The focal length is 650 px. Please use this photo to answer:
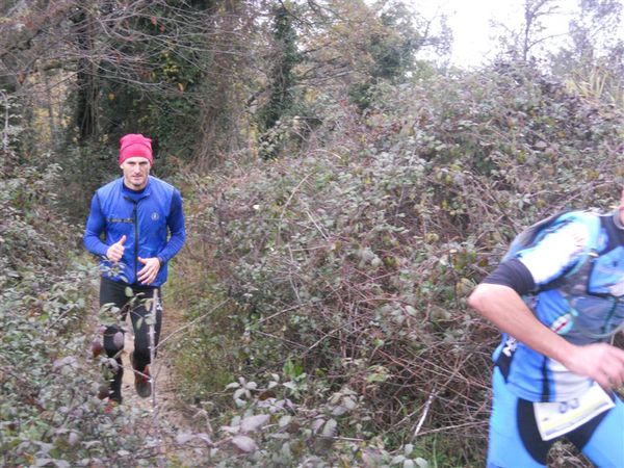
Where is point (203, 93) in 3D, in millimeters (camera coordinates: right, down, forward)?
(-2300, -2983, 13703)

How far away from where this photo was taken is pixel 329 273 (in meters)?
4.54

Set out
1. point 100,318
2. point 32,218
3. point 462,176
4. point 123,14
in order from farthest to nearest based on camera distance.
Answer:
point 123,14
point 32,218
point 462,176
point 100,318

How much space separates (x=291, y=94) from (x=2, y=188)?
1236 centimetres

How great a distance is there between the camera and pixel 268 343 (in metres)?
4.70

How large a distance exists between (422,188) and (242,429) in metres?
2.96

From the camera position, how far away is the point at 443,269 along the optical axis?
384 centimetres

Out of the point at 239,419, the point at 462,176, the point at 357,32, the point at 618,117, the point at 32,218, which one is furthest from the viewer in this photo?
the point at 357,32

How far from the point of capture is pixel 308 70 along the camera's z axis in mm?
21625

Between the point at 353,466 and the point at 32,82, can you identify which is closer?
the point at 353,466

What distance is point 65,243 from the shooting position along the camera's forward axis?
7.34m

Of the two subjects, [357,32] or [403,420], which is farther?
[357,32]

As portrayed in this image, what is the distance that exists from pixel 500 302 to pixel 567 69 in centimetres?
746

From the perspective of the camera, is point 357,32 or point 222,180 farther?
point 357,32

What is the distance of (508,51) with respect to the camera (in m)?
6.91

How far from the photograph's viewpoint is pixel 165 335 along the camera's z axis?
21.1ft

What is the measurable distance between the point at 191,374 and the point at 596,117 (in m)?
4.05

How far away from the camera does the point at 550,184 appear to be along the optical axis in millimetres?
4582

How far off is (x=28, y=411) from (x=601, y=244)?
2.44 metres

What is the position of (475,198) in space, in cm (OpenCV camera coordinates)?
(110, -24, 436)

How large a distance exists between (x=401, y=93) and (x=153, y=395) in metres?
4.81

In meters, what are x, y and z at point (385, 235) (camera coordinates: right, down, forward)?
(0.51, 0.01, 4.50)

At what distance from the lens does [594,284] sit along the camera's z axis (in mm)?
2244
